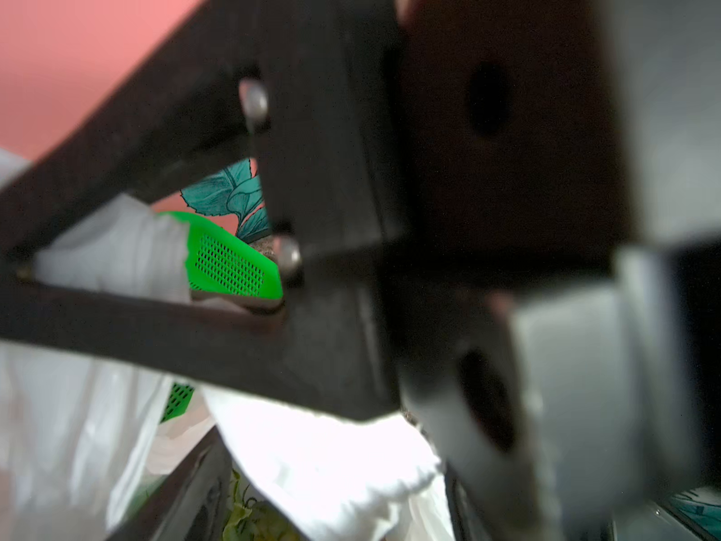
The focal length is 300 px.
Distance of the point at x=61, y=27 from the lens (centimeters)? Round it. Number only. 27
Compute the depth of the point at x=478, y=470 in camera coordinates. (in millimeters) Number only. 45
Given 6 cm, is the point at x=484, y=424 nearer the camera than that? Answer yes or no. yes
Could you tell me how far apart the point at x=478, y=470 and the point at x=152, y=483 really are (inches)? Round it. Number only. 12
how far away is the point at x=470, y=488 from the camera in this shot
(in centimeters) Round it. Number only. 4
